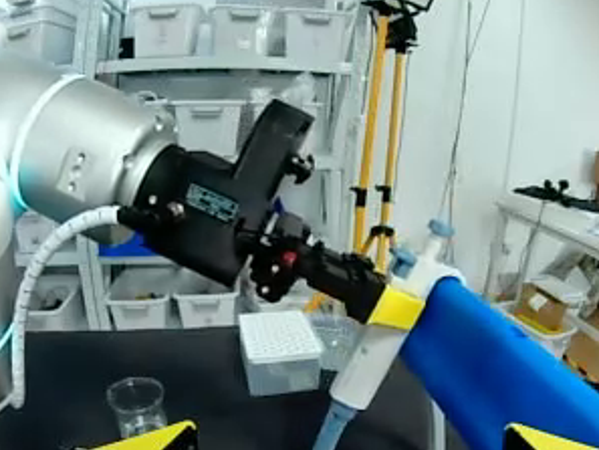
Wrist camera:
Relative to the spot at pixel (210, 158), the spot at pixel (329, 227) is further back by 2.00 m.
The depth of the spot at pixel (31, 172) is 0.22 m.
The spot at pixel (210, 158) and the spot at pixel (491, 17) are 2.77 m apart.
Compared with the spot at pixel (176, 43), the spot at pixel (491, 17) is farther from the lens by 0.71 m.
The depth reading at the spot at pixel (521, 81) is 2.48 m.
